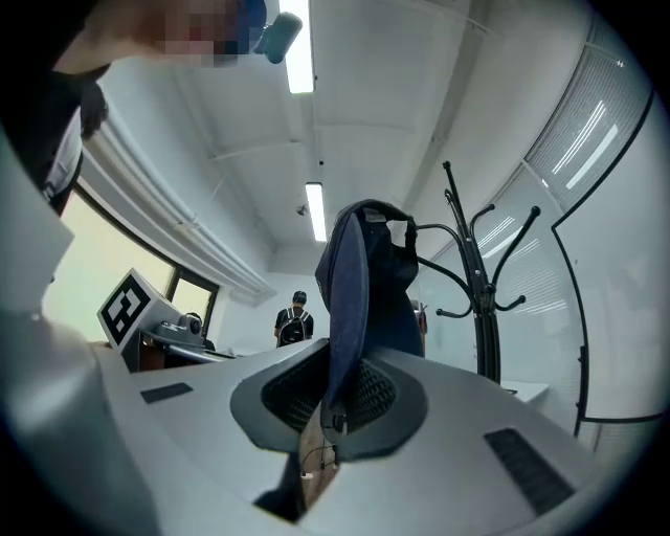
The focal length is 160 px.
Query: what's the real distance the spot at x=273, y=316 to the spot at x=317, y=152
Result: 3.01 m
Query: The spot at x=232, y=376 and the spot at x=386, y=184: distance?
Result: 2.57 m
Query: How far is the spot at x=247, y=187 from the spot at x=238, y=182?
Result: 0.17 m
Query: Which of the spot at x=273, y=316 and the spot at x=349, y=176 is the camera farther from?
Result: the spot at x=273, y=316
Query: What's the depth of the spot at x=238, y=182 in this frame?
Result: 2.07 m
